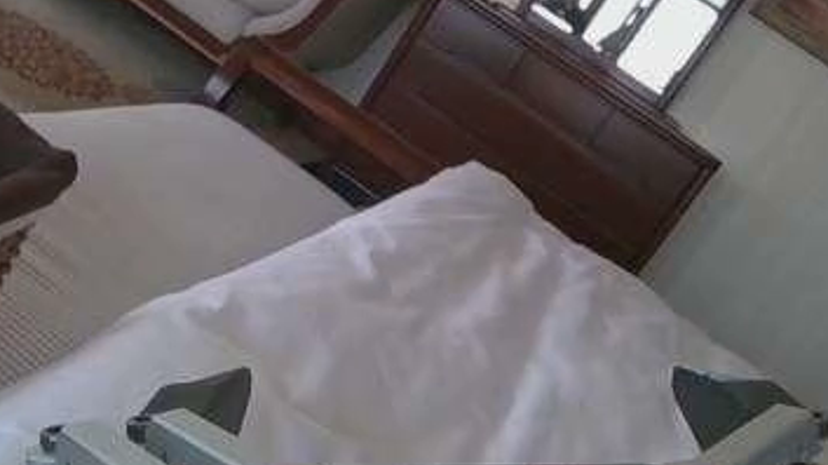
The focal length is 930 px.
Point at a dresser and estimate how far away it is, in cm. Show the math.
Location: (474, 85)
Edge pixels: (401, 40), (679, 215)
Size in pixels = sqrt((679 - 401)**2 + (215 - 40)**2) = 328 px
Actual size ~ 111.4 cm
Distance = focal length * actual size / size in pixels = 930 * 111.4 / 328 = 315.9 cm
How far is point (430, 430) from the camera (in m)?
0.709
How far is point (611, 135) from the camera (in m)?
3.102
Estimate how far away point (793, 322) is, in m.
3.496
